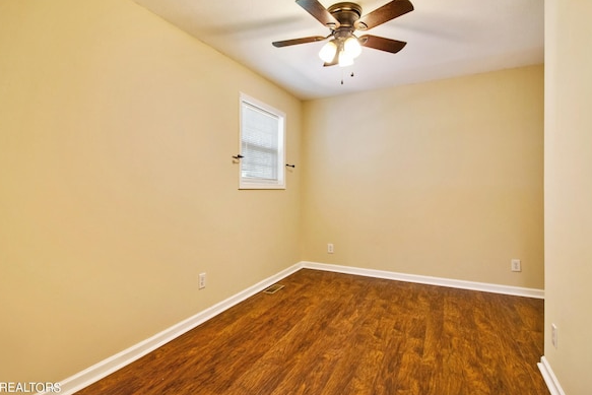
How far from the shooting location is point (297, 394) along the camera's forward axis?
1.56m

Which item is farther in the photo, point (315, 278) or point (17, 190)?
point (315, 278)

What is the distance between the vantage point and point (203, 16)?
2045 millimetres

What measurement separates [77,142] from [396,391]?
228 cm

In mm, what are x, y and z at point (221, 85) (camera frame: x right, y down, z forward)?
(-704, -1061, 2617)

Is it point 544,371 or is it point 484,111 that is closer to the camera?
point 544,371

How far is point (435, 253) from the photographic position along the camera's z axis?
3333 mm

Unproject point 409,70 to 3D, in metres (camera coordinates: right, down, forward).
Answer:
(1.22, -1.37, 2.98)

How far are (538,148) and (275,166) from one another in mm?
2847

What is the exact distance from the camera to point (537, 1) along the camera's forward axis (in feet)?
6.13

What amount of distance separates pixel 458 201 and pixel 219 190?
104 inches

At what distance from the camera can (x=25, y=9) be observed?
1.37 meters

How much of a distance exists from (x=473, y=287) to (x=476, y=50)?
8.08 feet

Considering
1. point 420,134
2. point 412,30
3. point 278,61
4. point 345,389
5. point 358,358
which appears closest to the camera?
point 345,389

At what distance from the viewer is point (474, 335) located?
7.12 feet

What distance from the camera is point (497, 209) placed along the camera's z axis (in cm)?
306

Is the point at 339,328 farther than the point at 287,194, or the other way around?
the point at 287,194

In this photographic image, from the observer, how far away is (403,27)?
7.15ft

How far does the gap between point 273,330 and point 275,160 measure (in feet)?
6.60

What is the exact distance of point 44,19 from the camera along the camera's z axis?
4.70 ft

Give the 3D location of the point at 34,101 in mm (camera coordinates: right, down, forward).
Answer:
(-1336, -493, 1403)

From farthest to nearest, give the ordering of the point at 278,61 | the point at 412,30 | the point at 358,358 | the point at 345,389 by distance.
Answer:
the point at 278,61
the point at 412,30
the point at 358,358
the point at 345,389

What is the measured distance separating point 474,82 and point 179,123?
10.3 feet
